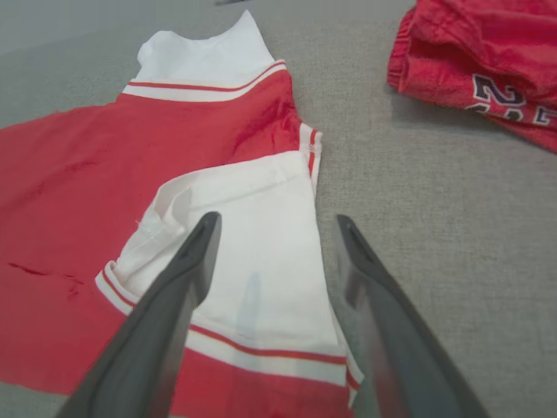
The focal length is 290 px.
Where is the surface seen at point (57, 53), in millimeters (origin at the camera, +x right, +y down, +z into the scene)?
(-318, -223, 396)

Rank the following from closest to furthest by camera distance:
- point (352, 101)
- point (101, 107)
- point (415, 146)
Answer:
point (415, 146) < point (352, 101) < point (101, 107)

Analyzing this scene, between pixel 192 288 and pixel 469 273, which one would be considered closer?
pixel 192 288

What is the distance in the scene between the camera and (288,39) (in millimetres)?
277

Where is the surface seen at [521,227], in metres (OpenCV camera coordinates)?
(0.135, 0.010, 0.155)

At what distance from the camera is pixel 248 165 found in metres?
0.198

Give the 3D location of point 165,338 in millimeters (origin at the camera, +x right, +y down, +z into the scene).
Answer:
(-26, 29, 64)

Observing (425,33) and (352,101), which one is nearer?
(425,33)

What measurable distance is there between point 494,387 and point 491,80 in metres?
0.167

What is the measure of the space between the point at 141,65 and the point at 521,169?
0.324 m

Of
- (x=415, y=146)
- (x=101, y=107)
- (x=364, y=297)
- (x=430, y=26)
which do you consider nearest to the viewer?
(x=364, y=297)

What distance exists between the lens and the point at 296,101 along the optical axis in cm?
22.8

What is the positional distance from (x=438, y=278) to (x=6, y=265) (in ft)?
1.021

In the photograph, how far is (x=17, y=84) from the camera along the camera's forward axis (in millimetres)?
371

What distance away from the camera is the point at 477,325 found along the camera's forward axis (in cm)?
14.2

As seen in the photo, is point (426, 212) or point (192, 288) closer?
point (192, 288)

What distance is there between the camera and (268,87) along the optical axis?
217mm

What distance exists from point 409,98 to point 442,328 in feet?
0.509

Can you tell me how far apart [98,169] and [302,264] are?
0.627 feet

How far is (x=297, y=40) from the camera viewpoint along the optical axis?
27.2 centimetres

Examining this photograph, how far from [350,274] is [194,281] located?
4.6 cm

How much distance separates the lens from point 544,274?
0.472 feet

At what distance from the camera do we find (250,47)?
262 mm
